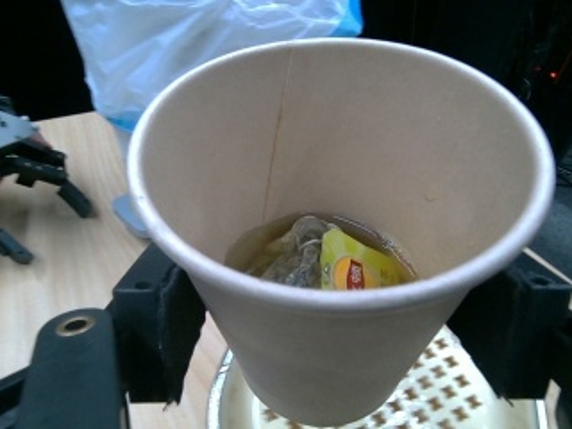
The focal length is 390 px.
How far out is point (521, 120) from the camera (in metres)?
0.067

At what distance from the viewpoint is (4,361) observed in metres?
0.302

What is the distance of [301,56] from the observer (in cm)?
9.3

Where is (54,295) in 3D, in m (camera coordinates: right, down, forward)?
(-0.210, 0.074, 0.349)

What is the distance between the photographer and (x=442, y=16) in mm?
1579

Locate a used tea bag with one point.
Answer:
(329,256)

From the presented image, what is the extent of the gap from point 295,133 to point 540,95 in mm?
2140

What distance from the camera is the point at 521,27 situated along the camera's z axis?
144.4cm

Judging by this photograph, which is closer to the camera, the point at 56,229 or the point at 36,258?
the point at 36,258

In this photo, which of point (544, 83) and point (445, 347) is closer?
point (445, 347)

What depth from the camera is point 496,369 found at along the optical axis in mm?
76

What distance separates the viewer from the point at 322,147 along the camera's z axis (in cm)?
11.6

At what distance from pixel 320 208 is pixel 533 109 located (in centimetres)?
211.2

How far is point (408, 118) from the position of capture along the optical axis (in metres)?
0.093

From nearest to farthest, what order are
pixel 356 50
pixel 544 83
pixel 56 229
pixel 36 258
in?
pixel 356 50 → pixel 36 258 → pixel 56 229 → pixel 544 83

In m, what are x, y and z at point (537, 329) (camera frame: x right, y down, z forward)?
(0.045, 0.021, 0.070)

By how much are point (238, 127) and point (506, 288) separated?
6.8 centimetres

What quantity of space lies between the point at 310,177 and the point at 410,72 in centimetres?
4.9
